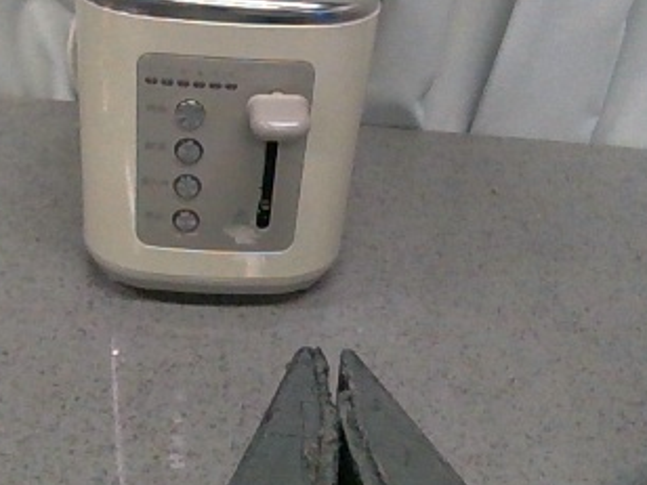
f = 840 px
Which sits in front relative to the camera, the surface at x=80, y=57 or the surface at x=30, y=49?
the surface at x=80, y=57

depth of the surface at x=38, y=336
~44.3 cm

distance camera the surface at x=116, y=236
~44.5 cm

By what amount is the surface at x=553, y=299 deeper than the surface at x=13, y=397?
~13.4 cm

